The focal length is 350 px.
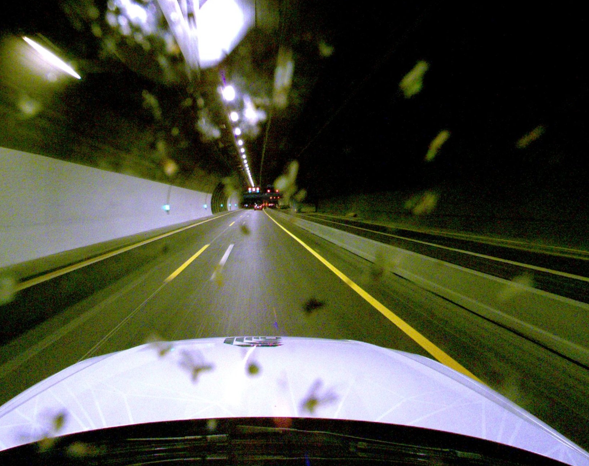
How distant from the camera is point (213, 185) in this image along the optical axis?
155 feet

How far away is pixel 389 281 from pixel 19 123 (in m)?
9.47

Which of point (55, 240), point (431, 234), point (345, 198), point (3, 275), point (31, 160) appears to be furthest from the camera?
point (345, 198)

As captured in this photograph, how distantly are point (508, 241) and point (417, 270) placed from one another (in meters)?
8.45

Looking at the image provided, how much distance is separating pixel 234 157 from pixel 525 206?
31.7 meters

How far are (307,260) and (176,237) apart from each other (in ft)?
29.8

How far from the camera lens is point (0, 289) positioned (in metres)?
6.05

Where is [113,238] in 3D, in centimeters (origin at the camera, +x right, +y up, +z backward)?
(-809, -25, -1480)

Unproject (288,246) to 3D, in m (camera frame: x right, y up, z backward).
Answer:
(-0.30, -0.45, -12.73)

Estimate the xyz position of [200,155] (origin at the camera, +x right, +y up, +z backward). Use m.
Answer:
(-8.00, 6.37, -28.33)

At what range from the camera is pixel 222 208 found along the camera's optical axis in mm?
69307

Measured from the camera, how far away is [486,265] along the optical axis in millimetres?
8875

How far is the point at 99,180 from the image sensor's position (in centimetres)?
1346

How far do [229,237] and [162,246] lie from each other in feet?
13.2

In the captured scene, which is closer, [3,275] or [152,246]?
[3,275]

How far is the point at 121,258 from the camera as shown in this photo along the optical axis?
31.8 feet

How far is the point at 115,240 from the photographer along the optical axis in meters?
14.2

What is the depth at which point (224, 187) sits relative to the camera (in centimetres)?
6284

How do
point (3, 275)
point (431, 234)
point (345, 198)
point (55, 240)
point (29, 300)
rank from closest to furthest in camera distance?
point (29, 300) → point (3, 275) → point (55, 240) → point (431, 234) → point (345, 198)

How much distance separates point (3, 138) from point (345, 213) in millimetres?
35169

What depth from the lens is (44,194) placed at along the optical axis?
990cm

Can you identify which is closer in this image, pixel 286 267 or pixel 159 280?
pixel 159 280

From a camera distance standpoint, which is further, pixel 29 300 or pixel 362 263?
pixel 362 263
